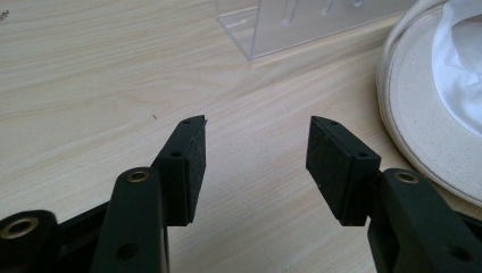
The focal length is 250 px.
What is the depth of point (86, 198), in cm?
13.6
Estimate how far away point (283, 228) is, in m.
0.14
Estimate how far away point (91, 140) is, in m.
0.15
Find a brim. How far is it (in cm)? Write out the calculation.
Location: (439, 146)
Edge pixels: (402, 34), (451, 191)
Size in the image = sqrt((451 - 402)**2 + (191 - 34)**2) = 164 px
Physical size ~ 11.3 cm
Distance from the camera = focal length * physical size / size in the image = 250 * 11.3 / 164 = 17.2 cm
